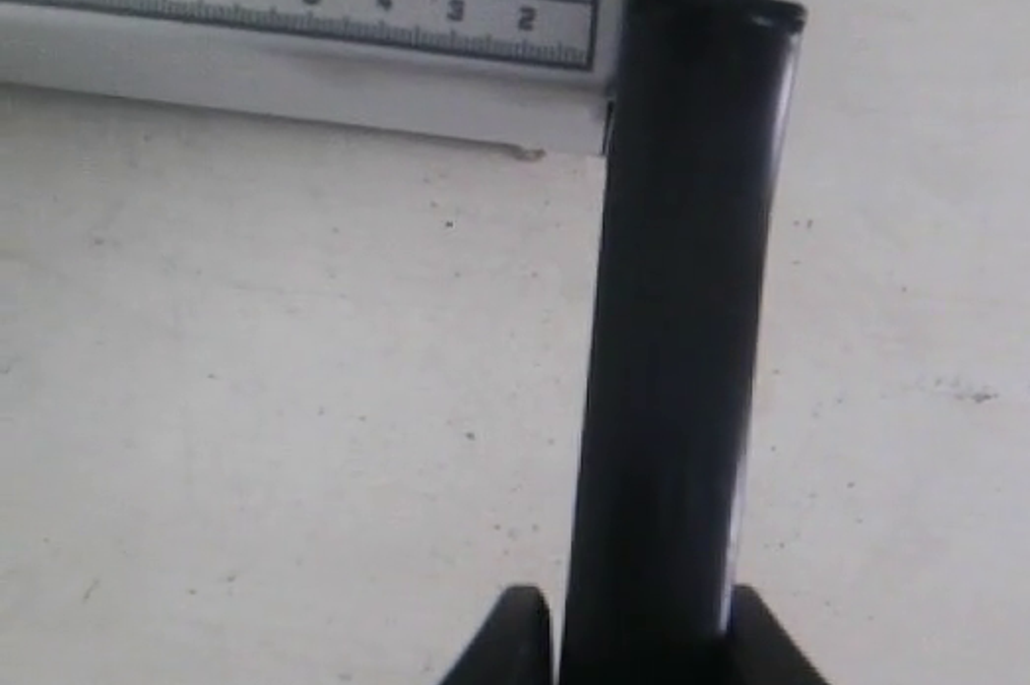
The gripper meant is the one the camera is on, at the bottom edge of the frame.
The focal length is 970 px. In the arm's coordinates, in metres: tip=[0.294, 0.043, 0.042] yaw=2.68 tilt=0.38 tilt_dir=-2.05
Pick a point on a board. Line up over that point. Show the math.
Board: pixel (318, 36)
Spot straight below the gripper: (623, 655)
Error right in the picture ≈ -0.047 m
Error up in the picture ≈ 0.086 m
Picture right, in the arm's axes = (cos(yaw), sin(yaw)) = (cos(2.68), sin(2.68)) = (-0.895, 0.445)
Picture up, in the arm's axes = (-sin(yaw), cos(yaw)) = (-0.445, -0.895)
Move = error right × picture right + error up × picture up = -0.047 × (-0.895, 0.445) + 0.086 × (-0.445, -0.895) = (0.004, -0.098) m
New position = tip + move = (0.294, 0.043) + (0.004, -0.098) = (0.298, -0.055) m
Length of the move = √(0.004² + (-0.098)²) = 0.098 m
Lined up already (within 0.02 m)? 0.098 ≥ 0.02, so no
